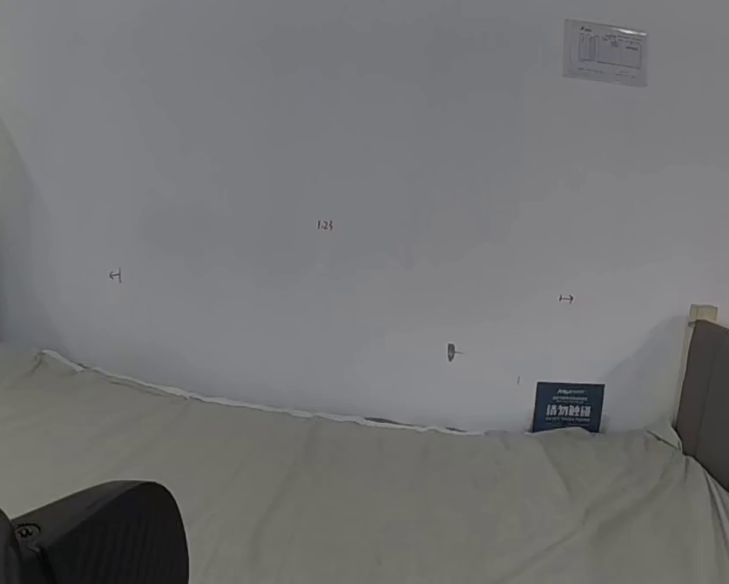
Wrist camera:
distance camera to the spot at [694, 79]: 99.4 cm
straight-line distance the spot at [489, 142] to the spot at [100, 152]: 113.4 cm
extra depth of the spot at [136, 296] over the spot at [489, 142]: 23.7 cm
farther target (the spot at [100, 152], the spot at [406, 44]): the spot at [100, 152]
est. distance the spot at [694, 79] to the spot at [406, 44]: 76.7 cm
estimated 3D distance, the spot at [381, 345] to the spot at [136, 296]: 72.8 cm
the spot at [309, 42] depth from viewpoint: 118.5 cm
